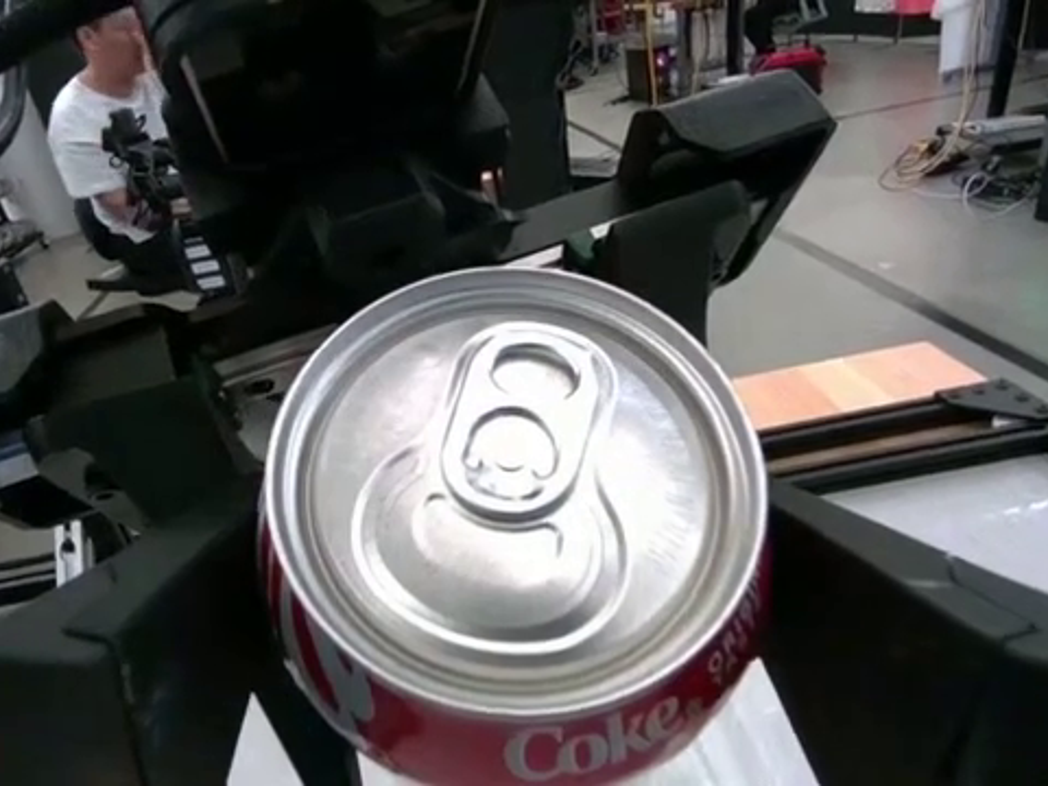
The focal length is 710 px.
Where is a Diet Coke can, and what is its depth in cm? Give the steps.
Position in the image: (516, 487)
Edges: (262, 531), (764, 521)
Apparent size = √((764 - 262)² + (531 - 521)²) = 502 px
Physical size ≈ 5.7 cm
Depth = focal length · physical size / apparent size = 710 · 5.7 / 502 = 8.1 cm
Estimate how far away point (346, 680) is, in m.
0.07
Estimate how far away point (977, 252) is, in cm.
292.3
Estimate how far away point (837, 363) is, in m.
0.70
